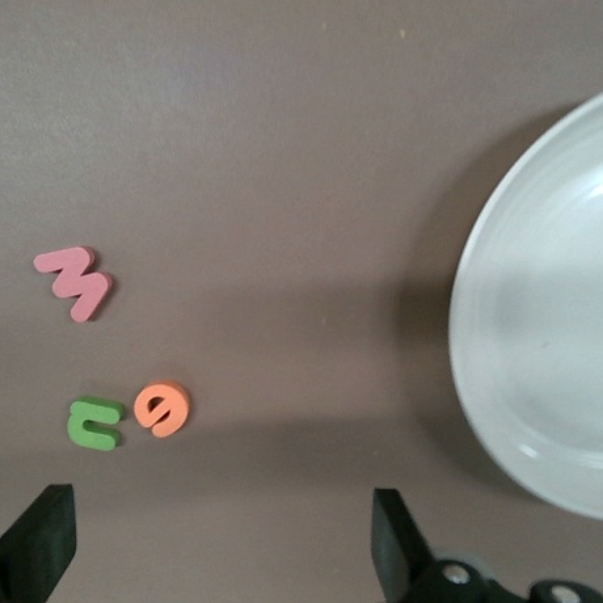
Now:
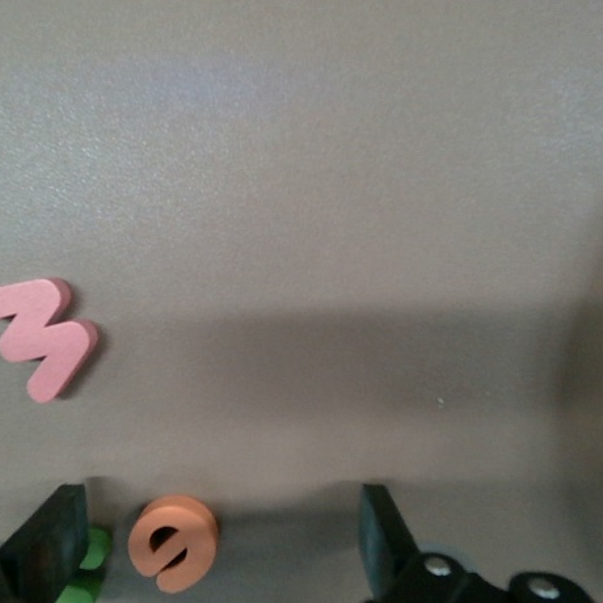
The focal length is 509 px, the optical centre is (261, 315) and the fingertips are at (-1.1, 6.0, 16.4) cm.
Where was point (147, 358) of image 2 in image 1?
[143, 295]
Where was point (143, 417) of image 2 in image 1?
[142, 331]
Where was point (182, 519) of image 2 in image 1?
[167, 393]
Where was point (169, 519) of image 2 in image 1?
[160, 392]
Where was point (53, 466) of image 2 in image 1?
[87, 362]
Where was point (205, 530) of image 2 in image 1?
[181, 399]
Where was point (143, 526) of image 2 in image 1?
[144, 395]
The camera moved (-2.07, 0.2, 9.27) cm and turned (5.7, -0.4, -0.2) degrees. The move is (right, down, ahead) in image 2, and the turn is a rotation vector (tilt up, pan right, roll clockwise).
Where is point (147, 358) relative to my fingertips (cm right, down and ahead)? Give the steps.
Match in image 1: (143, 295)
Lens distortion: small, but the shift is too small to rely on once the turn is undone
Estimated depth ≈ 15.0 cm
Right of the camera = (x - centre x) × depth / focal length = (147 - 261) × 15.0 / 509 = -3.4 cm
Down from the camera = (y - centre y) × depth / focal length = (358 - 315) × 15.0 / 509 = 1.3 cm
From the fingertips = (right, down, depth) - fingertips = (-3.4, 1.3, 15.0) - (-1.1, 6.0, 16.4) = (-2.3, -4.7, -1.4) cm
Would the fingertips close on that exact spot? no
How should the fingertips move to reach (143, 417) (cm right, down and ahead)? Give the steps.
Match in image 1: (142, 331)
Lens distortion: small
Without the rotation = (142, 331) rotated by (-5.7, 0.4, 0.2) degrees = (145, 382)
Shift in y = 382 - 417 = -35 px
Pixels from centre = 382 - 315 = 67 px
Depth = (focal length × move down - pixels from centre × move ahead) / shift = (509 × 0.2 - 67 × 9.27) / (-35) = (101.8 - 621.09) / (-35) = -519.29 / (-35) = 14.8 cm
Right of the camera = (x - centre x) × depth / focal length = (143 - 261) × 14.8 / 509 = -3.4 cm
Down from the camera = (y - centre y) × depth / focal length = (417 - 315) × 14.8 / 509 = 3.0 cm
From the fingertips = (right, down, depth) - fingertips = (-3.4, 3.0, 14.8) - (-1.1, 6.0, 16.4) = (-2.3, -3.0, -1.6) cm
Would the fingertips close on that exact spot? no
